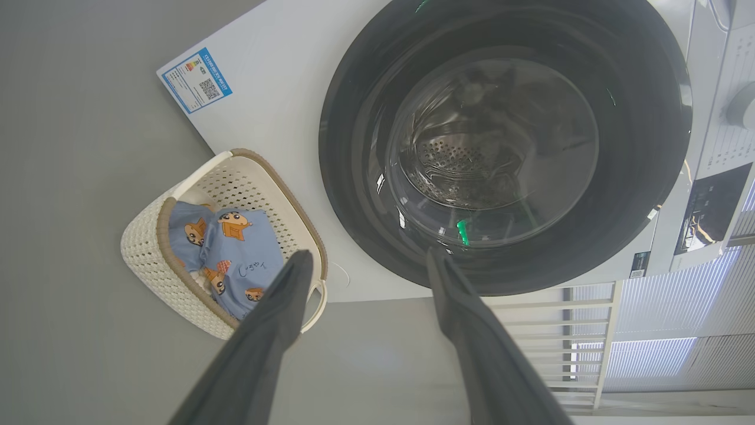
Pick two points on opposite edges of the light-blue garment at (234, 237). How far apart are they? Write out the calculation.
True span ≈ 13.1 cm
Edge pixels: (201, 269), (264, 211)
Span in pixels = √((264 - 201)² + (269 - 211)²) = 86 px
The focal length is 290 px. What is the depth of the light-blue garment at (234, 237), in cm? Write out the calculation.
Distance from the camera = focal length × true span / span in pixels = 290 × 13.1 / 86 = 44.2 cm
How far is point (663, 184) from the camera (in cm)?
35.7
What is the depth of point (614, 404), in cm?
234.7
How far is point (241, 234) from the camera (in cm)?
46.0
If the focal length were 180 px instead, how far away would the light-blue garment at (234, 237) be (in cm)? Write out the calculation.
Distance from the camera = focal length × true span / span in pixels = 180 × 13.1 / 86 = 27.4 cm
